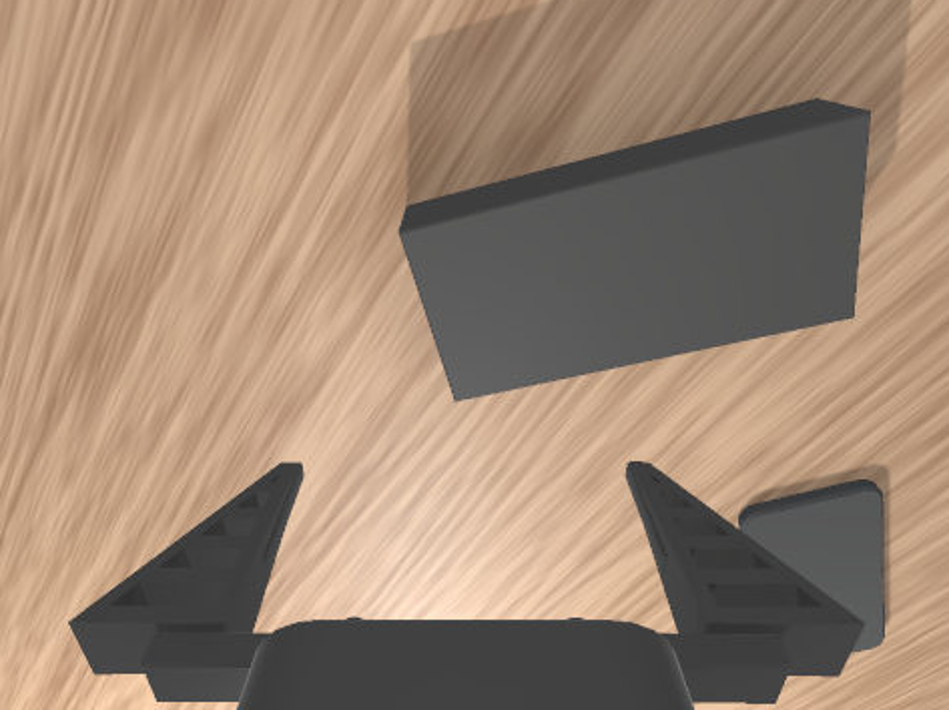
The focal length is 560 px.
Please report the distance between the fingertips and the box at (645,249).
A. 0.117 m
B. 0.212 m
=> A. 0.117 m
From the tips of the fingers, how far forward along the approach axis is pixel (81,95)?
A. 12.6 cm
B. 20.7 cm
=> A. 12.6 cm
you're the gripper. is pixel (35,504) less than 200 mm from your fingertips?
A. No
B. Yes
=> A. No
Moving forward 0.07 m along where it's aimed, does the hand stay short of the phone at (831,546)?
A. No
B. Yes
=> B. Yes
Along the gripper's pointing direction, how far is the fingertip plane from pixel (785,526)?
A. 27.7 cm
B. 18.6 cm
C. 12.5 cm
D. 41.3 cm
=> C. 12.5 cm
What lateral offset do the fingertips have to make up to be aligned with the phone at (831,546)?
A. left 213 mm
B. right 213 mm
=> B. right 213 mm
